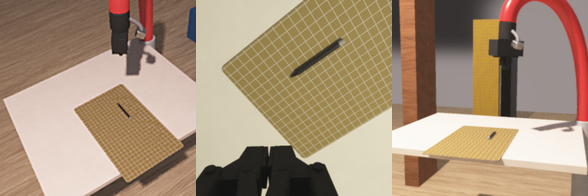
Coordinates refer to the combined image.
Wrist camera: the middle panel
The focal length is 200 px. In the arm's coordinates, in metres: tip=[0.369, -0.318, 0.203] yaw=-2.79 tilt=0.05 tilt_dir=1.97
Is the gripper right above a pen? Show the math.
Pen: pixel (319, 57)
Spot straight below the gripper: (281, 56)
Error right in the picture ~ 0.066 m
Error up in the picture ~ 0.000 m
Picture right, in the arm's axes = (cos(yaw), sin(yaw)) = (cos(-2.79), sin(-2.79)) = (-0.939, -0.344)
Picture up, in the arm's axes = (-sin(yaw), cos(yaw)) = (0.344, -0.939)
Move = error right * picture right + error up * picture up = 0.066 * (-0.939, -0.344) + 0.000 * (0.344, -0.939) = (-0.062, -0.023) m
New position = tip + move = (0.369, -0.318) + (-0.062, -0.023) = (0.307, -0.341) m
Length of the move = sqrt((-0.062)**2 + (-0.023)**2) = 0.066 m
Lined up (within 0.02 m)? 0.066 >= 0.02, so no
